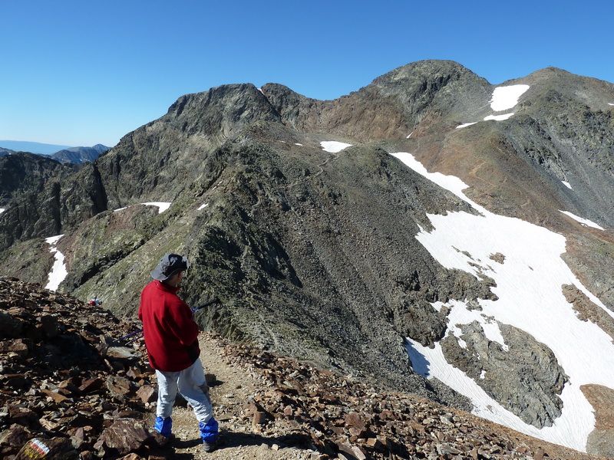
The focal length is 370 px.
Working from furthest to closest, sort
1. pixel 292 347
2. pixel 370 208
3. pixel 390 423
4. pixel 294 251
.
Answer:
pixel 370 208 → pixel 294 251 → pixel 292 347 → pixel 390 423

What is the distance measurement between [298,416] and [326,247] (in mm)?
25887

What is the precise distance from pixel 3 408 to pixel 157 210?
189 feet

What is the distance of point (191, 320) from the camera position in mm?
6055

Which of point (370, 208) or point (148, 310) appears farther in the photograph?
point (370, 208)

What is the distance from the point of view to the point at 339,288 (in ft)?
101

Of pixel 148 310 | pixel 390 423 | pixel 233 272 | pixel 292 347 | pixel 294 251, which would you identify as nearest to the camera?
pixel 148 310

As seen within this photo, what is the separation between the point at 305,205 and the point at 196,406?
31.9 m

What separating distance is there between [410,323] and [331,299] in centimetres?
878

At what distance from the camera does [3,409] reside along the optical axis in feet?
18.8

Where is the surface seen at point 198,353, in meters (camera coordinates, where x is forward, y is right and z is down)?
(6.29, -1.84, 2.10)

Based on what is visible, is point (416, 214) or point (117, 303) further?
point (416, 214)

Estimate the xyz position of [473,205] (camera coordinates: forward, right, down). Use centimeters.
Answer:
(5825, 2607, -391)

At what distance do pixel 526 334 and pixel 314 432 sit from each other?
35094 mm

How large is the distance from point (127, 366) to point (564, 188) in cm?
8359

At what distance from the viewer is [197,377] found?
6289 millimetres

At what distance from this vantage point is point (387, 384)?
18.1 meters

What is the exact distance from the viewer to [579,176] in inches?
3061

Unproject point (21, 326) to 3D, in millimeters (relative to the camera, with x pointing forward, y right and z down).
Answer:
(7961, -6130, 2065)

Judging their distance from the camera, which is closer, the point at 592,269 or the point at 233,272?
the point at 233,272

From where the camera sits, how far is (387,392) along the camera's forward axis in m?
14.2

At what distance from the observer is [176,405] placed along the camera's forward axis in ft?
26.1

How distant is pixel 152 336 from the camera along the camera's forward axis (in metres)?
5.92
